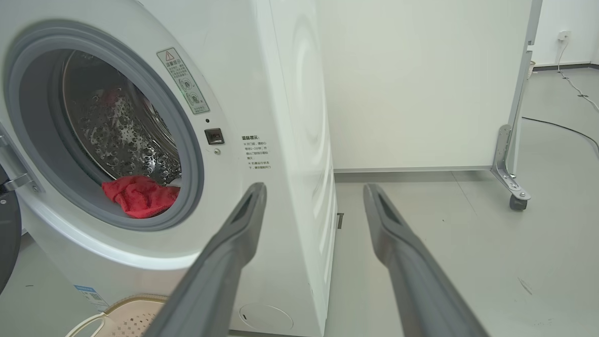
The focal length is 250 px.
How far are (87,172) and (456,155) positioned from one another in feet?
3.583

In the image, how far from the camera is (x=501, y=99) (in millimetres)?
801

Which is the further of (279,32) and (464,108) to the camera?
(464,108)

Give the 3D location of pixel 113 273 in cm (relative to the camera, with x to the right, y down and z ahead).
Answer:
(-39.8, 22.3, 50.6)

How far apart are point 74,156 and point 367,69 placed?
813mm

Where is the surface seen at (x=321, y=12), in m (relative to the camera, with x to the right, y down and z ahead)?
(0.065, -0.480, 0.788)

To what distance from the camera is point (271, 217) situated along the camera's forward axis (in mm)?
360

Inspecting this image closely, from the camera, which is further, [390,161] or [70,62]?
[390,161]

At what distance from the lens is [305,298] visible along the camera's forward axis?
0.440 meters

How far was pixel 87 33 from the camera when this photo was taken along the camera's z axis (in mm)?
303

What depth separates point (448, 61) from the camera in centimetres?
78.3

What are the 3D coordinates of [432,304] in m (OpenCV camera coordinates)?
(0.033, 0.034, 0.058)

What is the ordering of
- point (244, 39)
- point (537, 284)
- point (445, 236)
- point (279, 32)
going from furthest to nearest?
point (445, 236) → point (537, 284) → point (279, 32) → point (244, 39)

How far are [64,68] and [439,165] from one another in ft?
3.517

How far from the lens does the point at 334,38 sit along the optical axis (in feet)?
2.675

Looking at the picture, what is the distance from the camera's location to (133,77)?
1.026 ft

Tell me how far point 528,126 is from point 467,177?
0.752 metres

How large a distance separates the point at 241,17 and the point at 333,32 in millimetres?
644

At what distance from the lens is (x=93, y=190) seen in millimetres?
471

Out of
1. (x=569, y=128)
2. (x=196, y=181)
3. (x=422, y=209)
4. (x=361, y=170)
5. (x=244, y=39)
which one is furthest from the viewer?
(x=569, y=128)

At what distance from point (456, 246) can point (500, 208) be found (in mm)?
262

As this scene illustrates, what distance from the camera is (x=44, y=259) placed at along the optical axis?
2.982 feet

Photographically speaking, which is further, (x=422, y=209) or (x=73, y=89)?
(x=422, y=209)
